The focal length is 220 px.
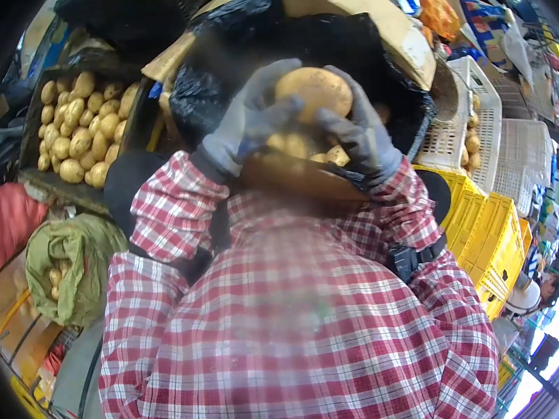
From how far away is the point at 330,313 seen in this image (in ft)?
0.561

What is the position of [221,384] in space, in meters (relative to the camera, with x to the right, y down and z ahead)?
(-0.044, 0.125, 0.112)

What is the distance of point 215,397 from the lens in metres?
0.105

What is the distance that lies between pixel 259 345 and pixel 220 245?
21.5 cm

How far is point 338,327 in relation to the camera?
160mm

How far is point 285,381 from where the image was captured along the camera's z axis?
12.0cm

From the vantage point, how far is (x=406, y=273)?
26.1 centimetres

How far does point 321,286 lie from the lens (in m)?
0.194

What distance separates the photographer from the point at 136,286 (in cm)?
19.7

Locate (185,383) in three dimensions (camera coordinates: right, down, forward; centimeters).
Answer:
(-7.7, 13.6, 11.6)

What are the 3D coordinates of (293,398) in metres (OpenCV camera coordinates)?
(0.008, 0.132, 0.107)

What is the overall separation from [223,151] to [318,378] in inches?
9.84

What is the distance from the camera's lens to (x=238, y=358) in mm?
130

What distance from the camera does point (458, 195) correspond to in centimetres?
44.4
